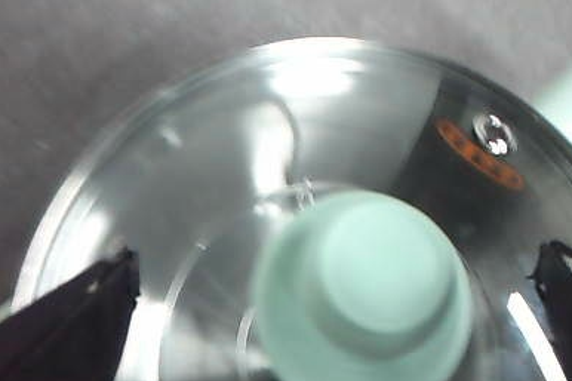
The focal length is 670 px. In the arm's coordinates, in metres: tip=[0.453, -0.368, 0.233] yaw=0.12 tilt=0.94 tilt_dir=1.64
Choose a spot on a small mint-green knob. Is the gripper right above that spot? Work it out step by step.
Small mint-green knob: pixel (360, 288)
Spot straight below the gripper: (342, 281)
Error right in the picture ≈ 0.004 m
Error up in the picture ≈ 0.000 m
Picture right, in the arm's axes = (cos(yaw), sin(yaw)) = (cos(0.12), sin(0.12)) = (0.993, 0.120)
Picture up, in the arm's axes = (-sin(yaw), cos(yaw)) = (-0.120, 0.993)
Move = error right × picture right + error up × picture up = 0.004 × (0.993, 0.120) + 0.000 × (-0.120, 0.993) = (0.004, 0.000) m
New position = tip + move = (0.453, -0.368) + (0.004, 0.000) = (0.457, -0.368) m
Length of the move = √(0.004² + 0.000²) = 0.004 m
Lined up (within 0.02 m)? 0.004 < 0.02, so yes
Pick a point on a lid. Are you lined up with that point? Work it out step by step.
Lid: pixel (199, 177)
Spot straight below the gripper: (342, 281)
Error right in the picture ≈ -0.038 m
Error up in the picture ≈ 0.048 m
Picture right, in the arm's axes = (cos(yaw), sin(yaw)) = (cos(0.12), sin(0.12)) = (0.993, 0.120)
Picture up, in the arm's axes = (-sin(yaw), cos(yaw)) = (-0.120, 0.993)
Move = error right × picture right + error up × picture up = -0.038 × (0.993, 0.120) + 0.048 × (-0.120, 0.993) = (-0.043, 0.043) m
New position = tip + move = (0.453, -0.368) + (-0.043, 0.043) = (0.410, -0.325) m
Length of the move = √((-0.043)² + 0.043²) = 0.061 m
Lined up (within 0.02 m)? 0.061 ≥ 0.02, so no
